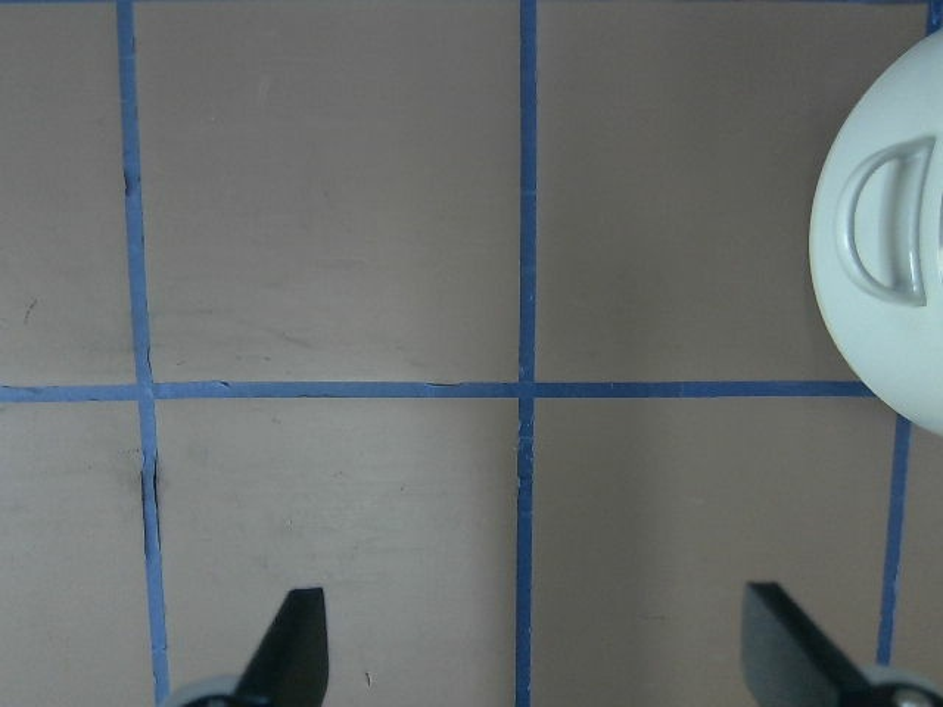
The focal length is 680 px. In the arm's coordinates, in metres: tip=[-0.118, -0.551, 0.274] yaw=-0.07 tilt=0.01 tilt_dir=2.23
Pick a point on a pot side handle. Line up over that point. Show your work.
Pot side handle: pixel (884, 245)
Where the gripper would land: (498, 405)
Gap right in the picture ≈ 0.176 m
Gap up in the picture ≈ 0.092 m
Picture right, in the arm's axes = (cos(yaw), sin(yaw)) = (cos(-0.07), sin(-0.07)) = (0.998, -0.070)
Picture up, in the arm's axes = (-sin(yaw), cos(yaw)) = (0.070, 0.998)
Move = gap right × picture right + gap up × picture up = 0.176 × (0.998, -0.070) + 0.092 × (0.070, 0.998) = (0.182, 0.079) m
New position = tip + move = (-0.118, -0.551) + (0.182, 0.079) = (0.064, -0.472) m
Length of the move = √(0.182² + 0.079²) = 0.198 m
Lined up to begin with (within 0.02 m)? 0.198 ≥ 0.02, so no
